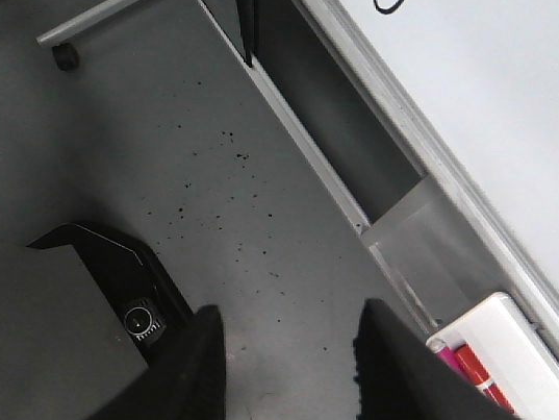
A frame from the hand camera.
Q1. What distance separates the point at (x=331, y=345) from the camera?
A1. about 41.2 inches

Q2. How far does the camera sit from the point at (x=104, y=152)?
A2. about 44.3 inches

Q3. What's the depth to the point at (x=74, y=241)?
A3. about 37.9 inches

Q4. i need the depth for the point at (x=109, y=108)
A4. about 45.0 inches

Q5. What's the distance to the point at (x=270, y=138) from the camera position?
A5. about 44.6 inches

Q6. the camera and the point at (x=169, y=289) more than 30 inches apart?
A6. yes

